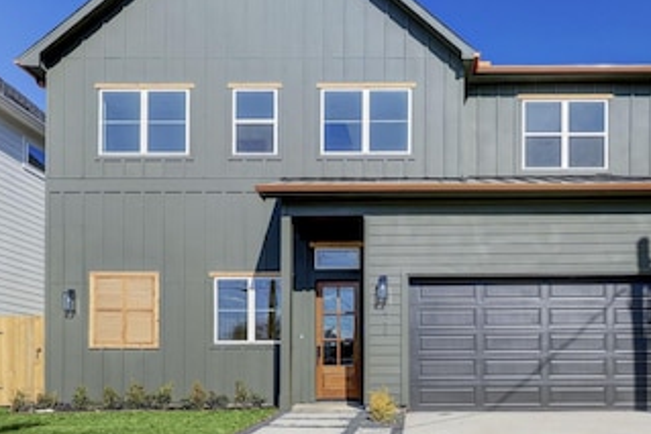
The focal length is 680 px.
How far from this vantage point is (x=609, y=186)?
409 inches

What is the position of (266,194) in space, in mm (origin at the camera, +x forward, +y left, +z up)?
(10937, 922, 332)

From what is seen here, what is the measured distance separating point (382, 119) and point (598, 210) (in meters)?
4.21

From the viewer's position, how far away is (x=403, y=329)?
1074cm

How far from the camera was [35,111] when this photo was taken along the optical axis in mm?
17372

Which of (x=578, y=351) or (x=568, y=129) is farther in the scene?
(x=568, y=129)

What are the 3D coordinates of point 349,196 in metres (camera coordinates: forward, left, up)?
(11.06, -0.41, 0.31)

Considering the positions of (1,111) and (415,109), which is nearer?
(415,109)

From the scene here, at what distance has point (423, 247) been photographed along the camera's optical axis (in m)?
10.9

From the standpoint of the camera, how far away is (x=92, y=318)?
12.3m

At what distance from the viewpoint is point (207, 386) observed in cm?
1194

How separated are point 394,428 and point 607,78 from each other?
7.77 metres

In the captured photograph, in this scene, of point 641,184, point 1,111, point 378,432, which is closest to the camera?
point 378,432

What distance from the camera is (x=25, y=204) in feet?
54.7

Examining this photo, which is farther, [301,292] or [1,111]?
[1,111]

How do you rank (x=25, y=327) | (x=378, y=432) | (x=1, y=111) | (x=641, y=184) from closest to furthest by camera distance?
(x=378, y=432) → (x=641, y=184) → (x=25, y=327) → (x=1, y=111)

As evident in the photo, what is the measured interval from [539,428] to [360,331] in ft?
13.5

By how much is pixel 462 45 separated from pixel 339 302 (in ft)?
16.7

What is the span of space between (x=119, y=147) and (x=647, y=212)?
9.30 m

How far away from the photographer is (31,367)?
40.7 ft

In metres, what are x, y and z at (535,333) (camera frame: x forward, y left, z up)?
(10.60, -3.39, -1.87)

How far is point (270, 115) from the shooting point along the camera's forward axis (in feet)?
42.1

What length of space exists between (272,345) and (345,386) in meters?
1.51
